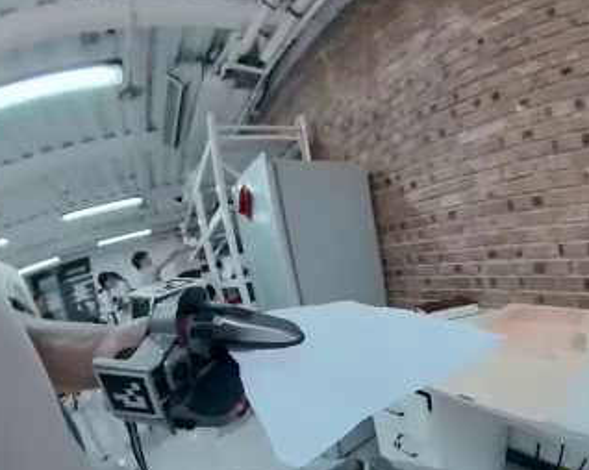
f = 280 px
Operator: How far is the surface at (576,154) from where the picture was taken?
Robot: About 71.0 cm.
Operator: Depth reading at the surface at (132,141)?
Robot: About 388.6 cm.
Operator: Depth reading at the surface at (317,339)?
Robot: I'd estimate 28.0 cm.
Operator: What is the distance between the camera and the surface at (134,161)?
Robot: Its depth is about 438.2 cm.
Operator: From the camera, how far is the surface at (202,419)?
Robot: Looks like 23.1 cm.
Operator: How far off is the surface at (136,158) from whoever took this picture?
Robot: Maybe 430.0 cm.
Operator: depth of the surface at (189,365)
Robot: That's 25.2 cm.
